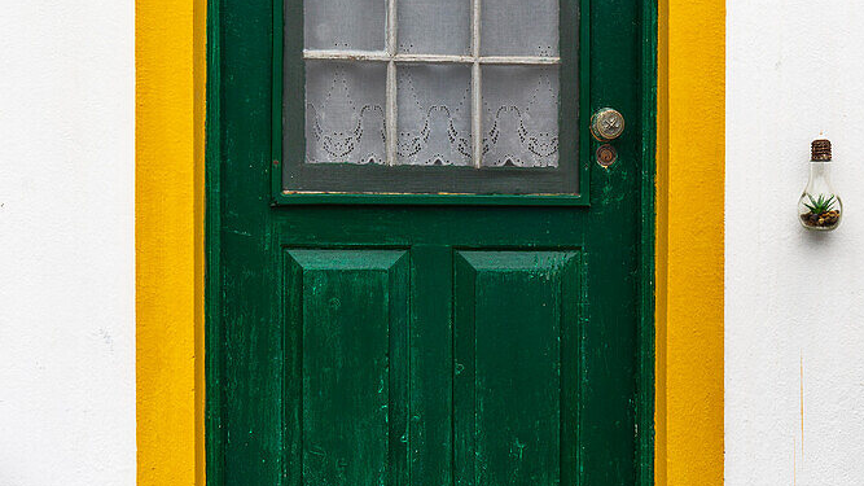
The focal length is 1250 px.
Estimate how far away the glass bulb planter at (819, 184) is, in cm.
334.8
